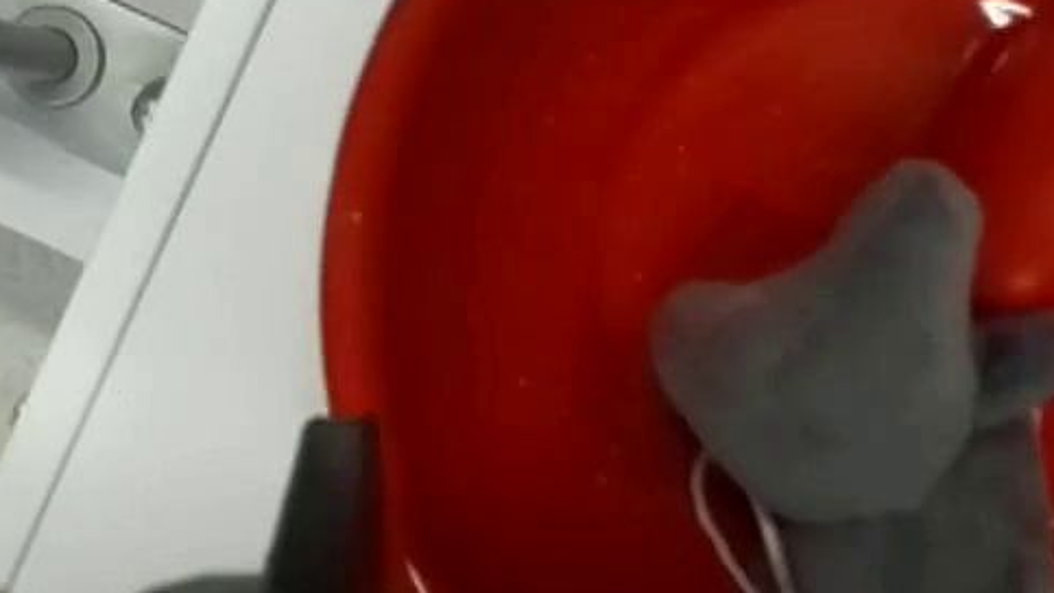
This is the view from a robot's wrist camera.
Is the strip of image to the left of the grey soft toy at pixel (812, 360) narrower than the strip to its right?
no
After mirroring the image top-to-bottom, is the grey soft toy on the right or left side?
right
